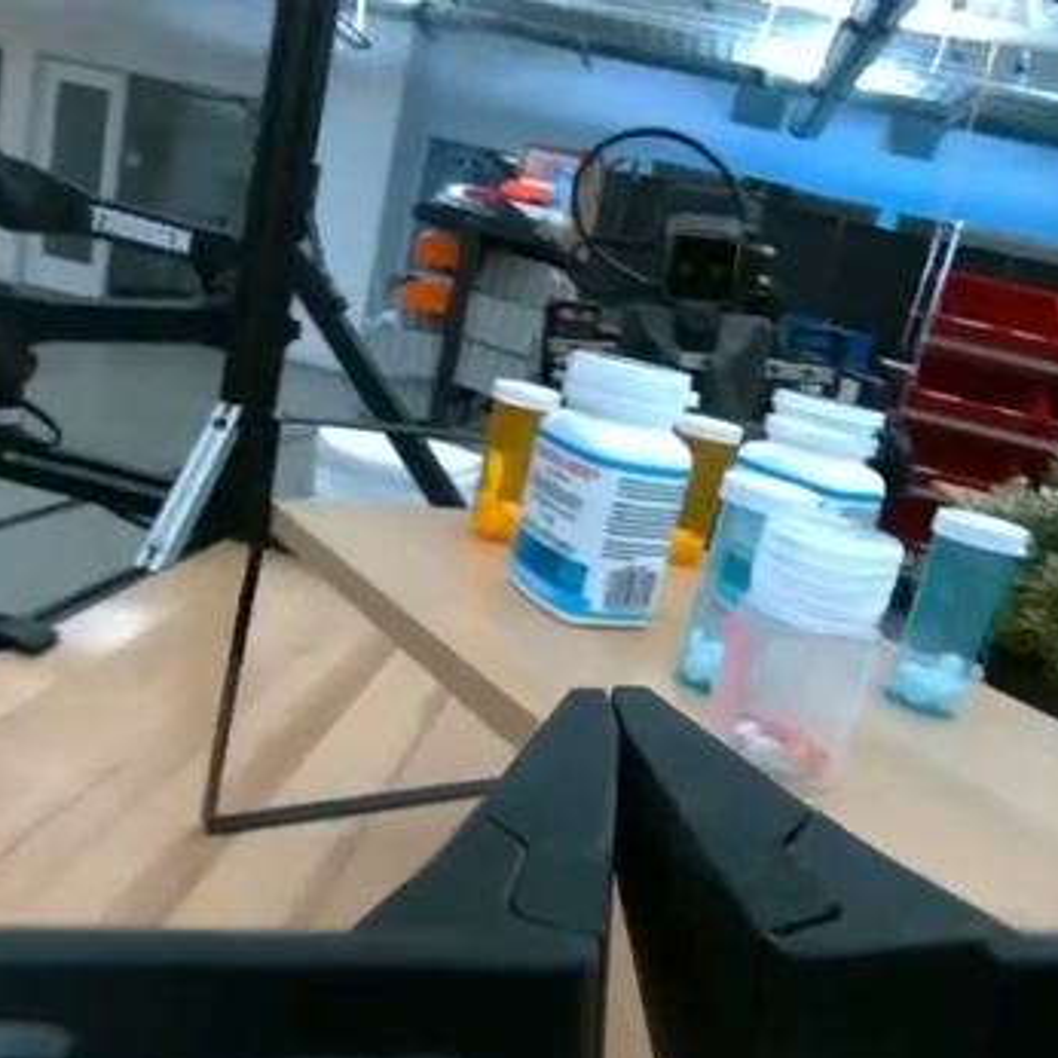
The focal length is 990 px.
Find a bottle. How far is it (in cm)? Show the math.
Pixel: (610, 457)
Endpoints: (574, 623), (635, 361)
Size in the image = √((635 − 574)² + (623 − 361)²) = 269 px
Real size ≈ 8.3 cm
Distance = focal length × real size ÷ size in the image = 990 × 8.3 ÷ 269 = 30.5 cm
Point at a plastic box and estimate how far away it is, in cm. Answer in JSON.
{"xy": [998, 316], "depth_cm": 388.8}
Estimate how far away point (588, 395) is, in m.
0.305
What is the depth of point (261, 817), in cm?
42.9
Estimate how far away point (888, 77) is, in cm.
439.9
